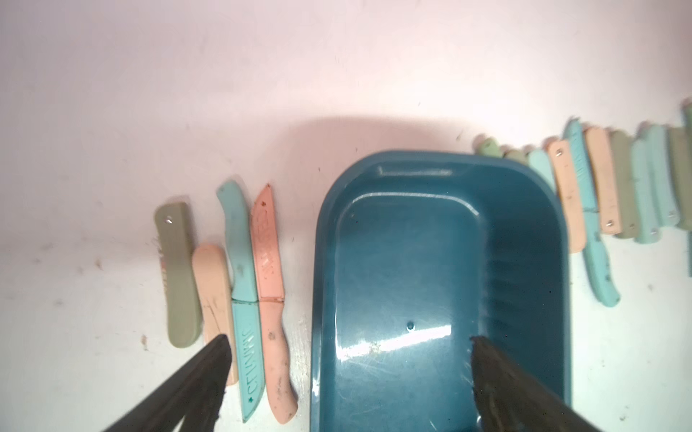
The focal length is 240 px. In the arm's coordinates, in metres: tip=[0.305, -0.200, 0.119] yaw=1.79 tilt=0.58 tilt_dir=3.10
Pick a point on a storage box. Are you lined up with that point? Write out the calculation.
Storage box: at (405, 269)
Where the gripper would land: (326, 292)
Offset right in the picture ≈ 0.066 m
Offset up in the picture ≈ 0.014 m
Picture right, in the arm's axes = (cos(yaw), sin(yaw)) = (cos(1.79), sin(1.79)) = (-0.217, 0.976)
Picture up, in the arm's axes = (-sin(yaw), cos(yaw)) = (-0.976, -0.217)
Move = offset right * picture right + offset up * picture up = 0.066 * (-0.217, 0.976) + 0.014 * (-0.976, -0.217) = (-0.028, 0.061) m
Goal = tip + move = (0.305, -0.200) + (-0.028, 0.061) = (0.277, -0.139) m
Distance to move = sqrt((-0.028)^2 + 0.061^2) = 0.067 m
Lined up (within 0.02 m)? 0.067 >= 0.02, so no
